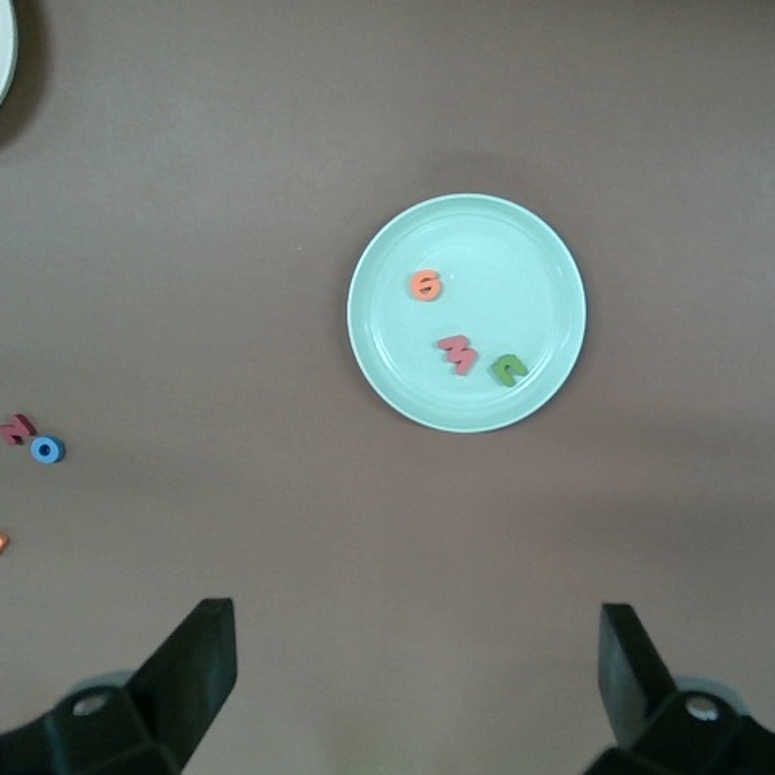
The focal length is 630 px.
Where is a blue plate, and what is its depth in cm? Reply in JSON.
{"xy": [512, 297], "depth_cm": 53.6}
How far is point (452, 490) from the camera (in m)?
0.577
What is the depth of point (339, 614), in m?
0.602
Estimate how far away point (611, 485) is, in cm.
57.4
